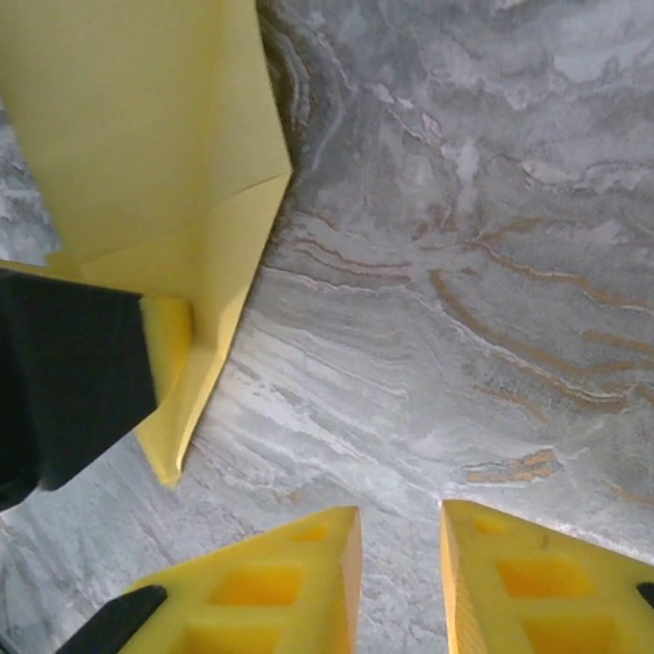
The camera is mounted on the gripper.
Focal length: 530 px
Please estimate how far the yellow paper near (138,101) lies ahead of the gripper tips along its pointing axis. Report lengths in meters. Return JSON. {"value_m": 0.112}
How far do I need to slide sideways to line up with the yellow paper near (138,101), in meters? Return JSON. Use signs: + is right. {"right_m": -0.082}
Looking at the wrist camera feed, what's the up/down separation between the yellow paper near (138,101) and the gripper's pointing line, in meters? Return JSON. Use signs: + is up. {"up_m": 0.065}
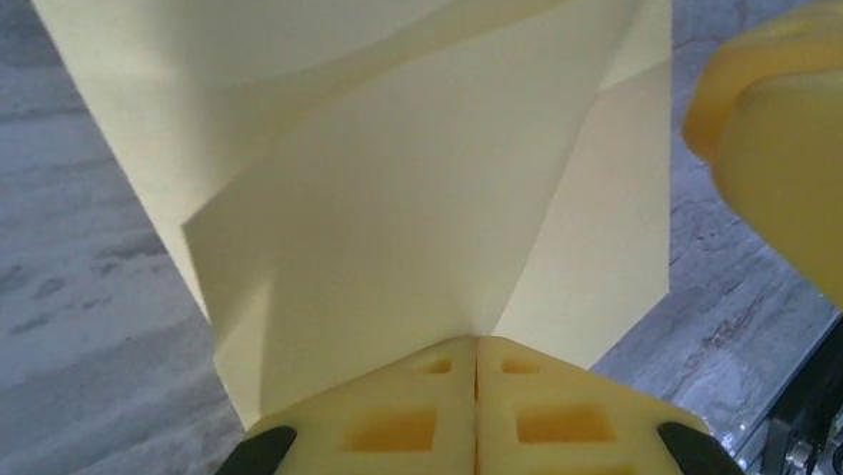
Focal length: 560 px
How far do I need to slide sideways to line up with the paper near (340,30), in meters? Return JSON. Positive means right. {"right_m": -0.016}
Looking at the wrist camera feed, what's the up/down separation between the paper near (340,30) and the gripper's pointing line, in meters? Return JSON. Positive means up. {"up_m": 0.056}
